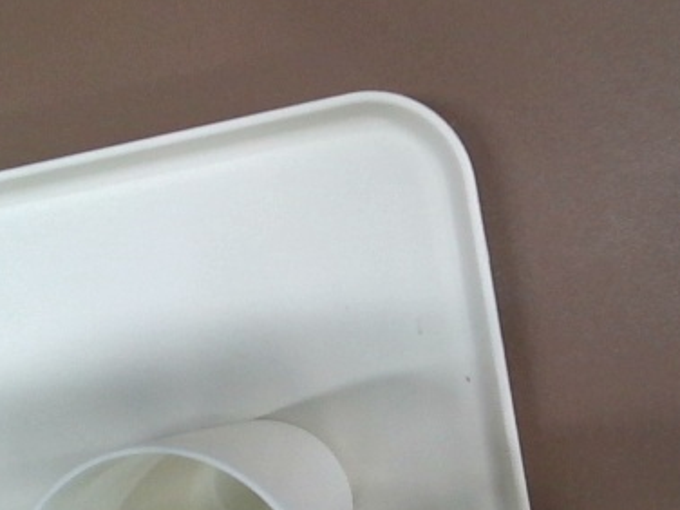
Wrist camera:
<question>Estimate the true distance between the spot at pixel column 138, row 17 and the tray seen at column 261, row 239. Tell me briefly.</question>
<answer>The distance is about 8.7 cm.</answer>
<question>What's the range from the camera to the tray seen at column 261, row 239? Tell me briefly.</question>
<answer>The camera is 23.5 cm from the tray seen at column 261, row 239.</answer>
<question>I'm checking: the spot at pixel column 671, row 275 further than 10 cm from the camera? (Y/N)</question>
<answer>Y.</answer>
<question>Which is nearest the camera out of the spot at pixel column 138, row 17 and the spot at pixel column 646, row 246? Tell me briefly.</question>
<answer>The spot at pixel column 646, row 246 is nearer the lens.</answer>
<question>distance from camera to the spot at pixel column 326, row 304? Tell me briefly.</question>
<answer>Looks like 23.0 cm.</answer>
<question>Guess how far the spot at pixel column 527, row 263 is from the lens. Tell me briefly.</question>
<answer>Maybe 21.9 cm.</answer>
